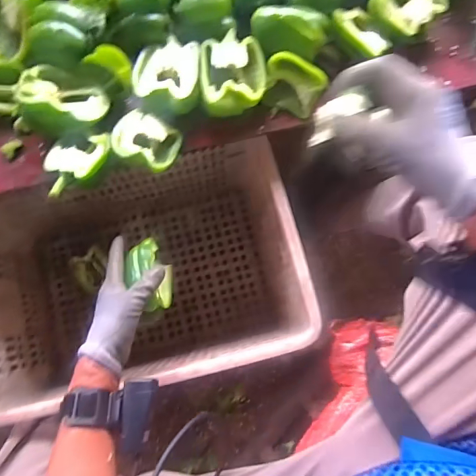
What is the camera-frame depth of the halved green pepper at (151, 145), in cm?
53.2
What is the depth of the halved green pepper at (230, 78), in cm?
54.9
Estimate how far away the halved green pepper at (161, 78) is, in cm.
54.5
